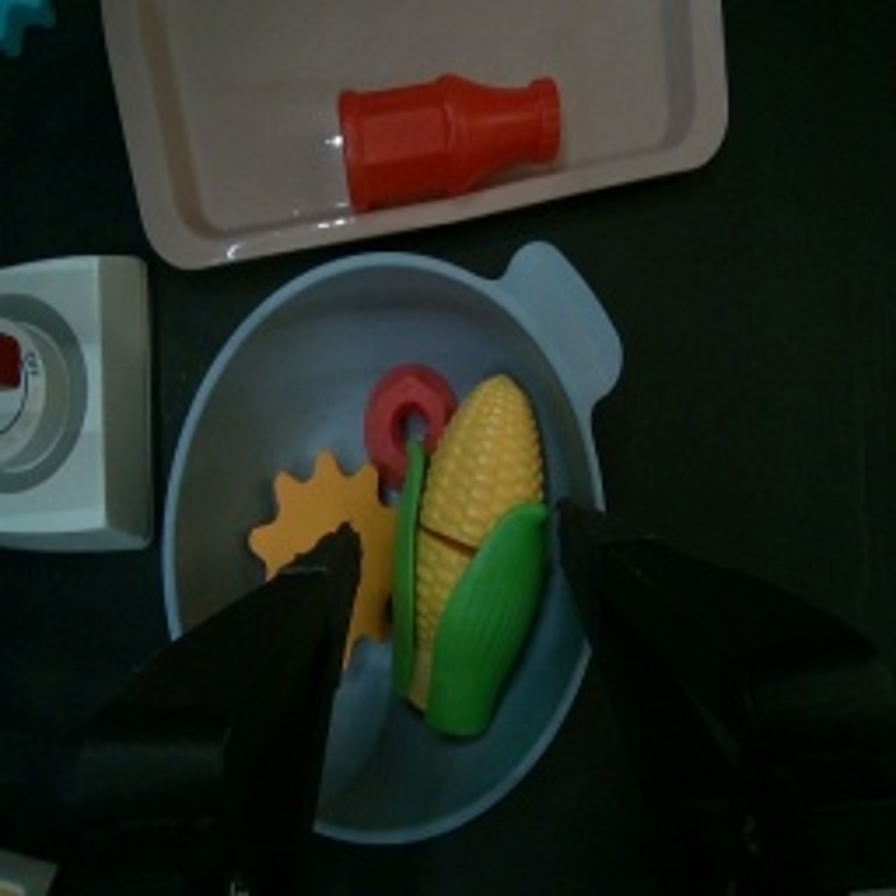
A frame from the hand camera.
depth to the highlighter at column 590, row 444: No highlighter in view.
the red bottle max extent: 3 in.
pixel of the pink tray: column 211, row 194
